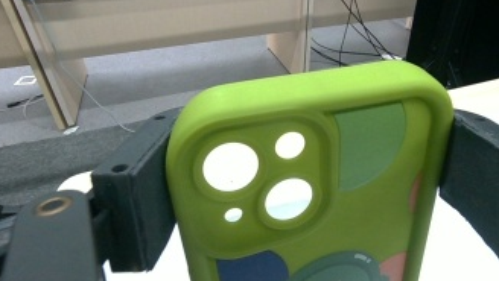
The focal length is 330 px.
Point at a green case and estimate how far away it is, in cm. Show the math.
Position in the image: (306, 152)
Endpoints: (168, 173), (438, 173)
Size in the image = 438 - 168 = 270 px
Real size ≈ 7.2 cm
Distance = focal length · real size / size in the image = 330 · 7.2 / 270 = 8.8 cm
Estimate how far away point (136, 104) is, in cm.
171.9
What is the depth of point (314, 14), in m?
1.682
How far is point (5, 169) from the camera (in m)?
1.314
